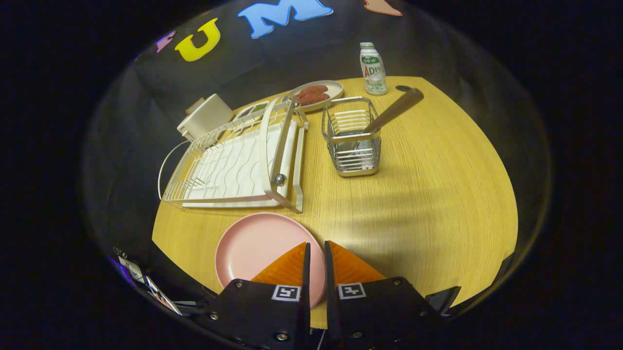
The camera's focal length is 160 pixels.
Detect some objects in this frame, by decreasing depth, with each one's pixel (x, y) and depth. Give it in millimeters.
- white toaster: [204, 116], 435 mm
- white oval plate: [335, 90], 429 mm
- brown sausage: [306, 99], 419 mm
- white dish rack: [254, 159], 354 mm
- pink plate: [252, 243], 224 mm
- brown-handled utensil: [413, 96], 85 mm

